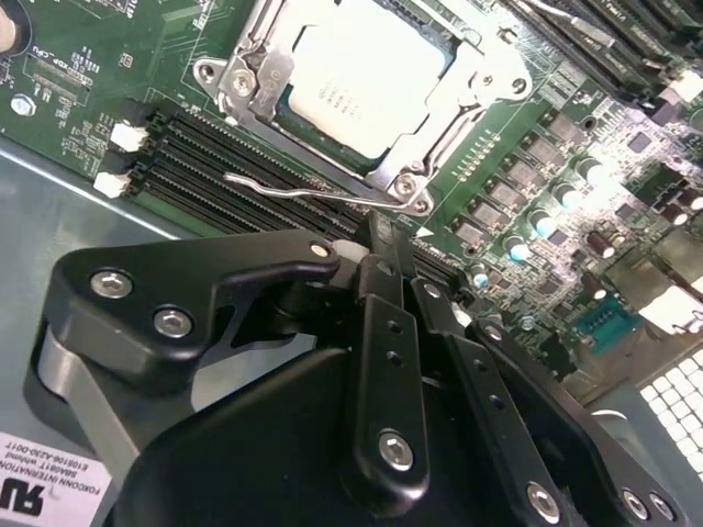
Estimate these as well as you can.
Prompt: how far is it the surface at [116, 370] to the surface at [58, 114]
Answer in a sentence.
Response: The surface at [58, 114] lies at a distance from the surface at [116, 370] of about 13.9 cm.

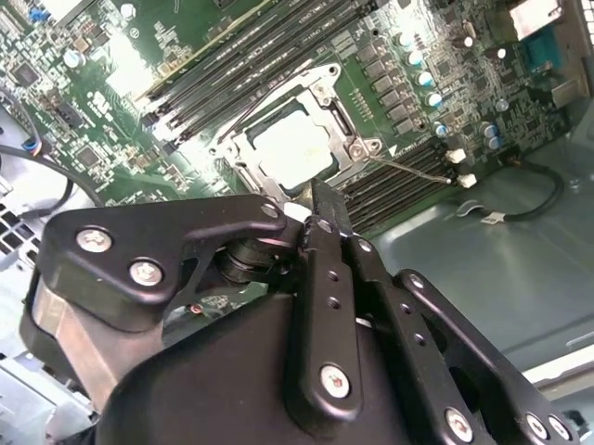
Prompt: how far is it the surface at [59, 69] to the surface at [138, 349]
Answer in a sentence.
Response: The surface at [138, 349] lies at a distance from the surface at [59, 69] of about 23.3 cm.

